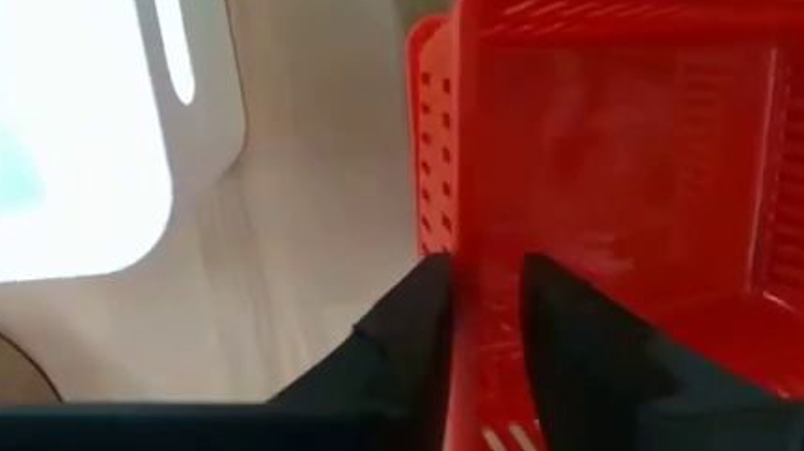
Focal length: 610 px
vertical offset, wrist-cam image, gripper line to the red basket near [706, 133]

Just 8mm up.

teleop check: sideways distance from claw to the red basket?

Something like 67mm right.

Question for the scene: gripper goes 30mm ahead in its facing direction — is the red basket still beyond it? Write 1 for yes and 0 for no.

1

